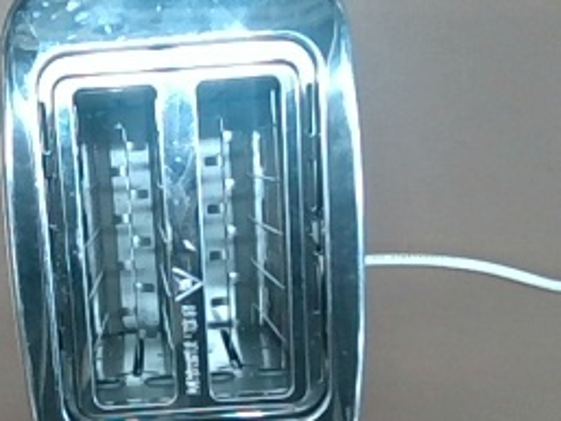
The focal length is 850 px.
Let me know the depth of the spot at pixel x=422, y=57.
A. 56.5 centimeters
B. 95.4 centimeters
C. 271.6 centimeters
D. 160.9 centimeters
A
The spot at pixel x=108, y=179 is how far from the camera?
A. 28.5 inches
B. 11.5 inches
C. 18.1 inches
C
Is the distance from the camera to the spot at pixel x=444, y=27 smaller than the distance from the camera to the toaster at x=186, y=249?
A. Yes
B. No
B
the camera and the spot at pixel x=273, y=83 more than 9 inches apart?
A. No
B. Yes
B
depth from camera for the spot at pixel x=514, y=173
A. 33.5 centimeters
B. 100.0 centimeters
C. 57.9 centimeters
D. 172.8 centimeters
C
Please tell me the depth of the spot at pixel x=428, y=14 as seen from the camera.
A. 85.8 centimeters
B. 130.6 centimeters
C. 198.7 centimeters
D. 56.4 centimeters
D
